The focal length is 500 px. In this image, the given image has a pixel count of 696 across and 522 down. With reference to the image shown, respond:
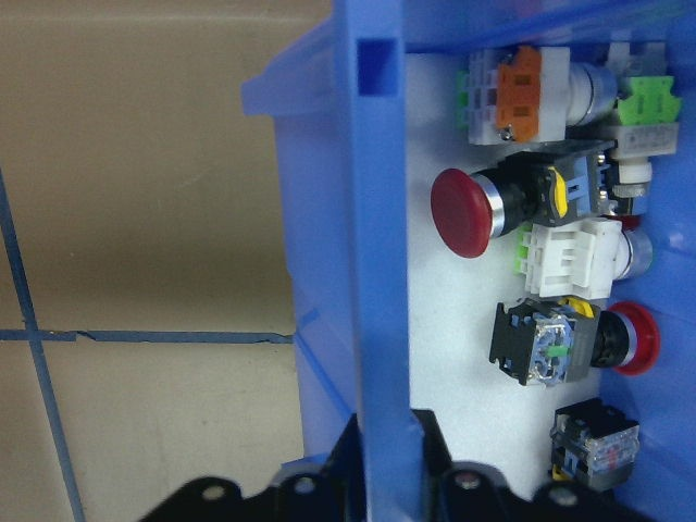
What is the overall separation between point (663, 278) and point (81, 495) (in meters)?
0.503

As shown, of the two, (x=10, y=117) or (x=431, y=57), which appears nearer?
(x=431, y=57)

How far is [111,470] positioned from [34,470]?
0.230 feet

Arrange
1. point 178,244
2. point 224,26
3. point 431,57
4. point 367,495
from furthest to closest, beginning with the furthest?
point 178,244 → point 224,26 → point 431,57 → point 367,495

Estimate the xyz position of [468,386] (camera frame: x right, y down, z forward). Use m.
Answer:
(0.069, 0.075, 0.298)

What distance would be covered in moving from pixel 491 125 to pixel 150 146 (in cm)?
23.9

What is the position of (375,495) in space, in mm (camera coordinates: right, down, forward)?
(5, 54, 114)

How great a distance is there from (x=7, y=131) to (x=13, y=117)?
1.1 centimetres

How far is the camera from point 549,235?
25.3 centimetres

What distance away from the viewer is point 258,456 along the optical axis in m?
0.444

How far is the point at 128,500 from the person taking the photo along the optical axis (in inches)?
18.20

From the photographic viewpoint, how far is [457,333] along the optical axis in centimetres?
28.7

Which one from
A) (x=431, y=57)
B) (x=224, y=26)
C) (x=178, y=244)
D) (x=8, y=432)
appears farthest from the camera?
(x=8, y=432)

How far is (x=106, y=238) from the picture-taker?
1.230 feet

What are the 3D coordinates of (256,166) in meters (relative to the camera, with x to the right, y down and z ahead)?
(-0.068, -0.066, 0.356)

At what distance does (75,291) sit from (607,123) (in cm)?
38.1

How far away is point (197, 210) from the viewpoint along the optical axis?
367mm

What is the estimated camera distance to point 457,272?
0.276 m

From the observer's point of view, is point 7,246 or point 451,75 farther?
point 7,246

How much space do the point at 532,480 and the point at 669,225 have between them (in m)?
0.182

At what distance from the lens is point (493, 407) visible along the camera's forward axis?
1.004 ft

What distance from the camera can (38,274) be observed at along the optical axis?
385mm

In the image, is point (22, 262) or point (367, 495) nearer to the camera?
point (367, 495)
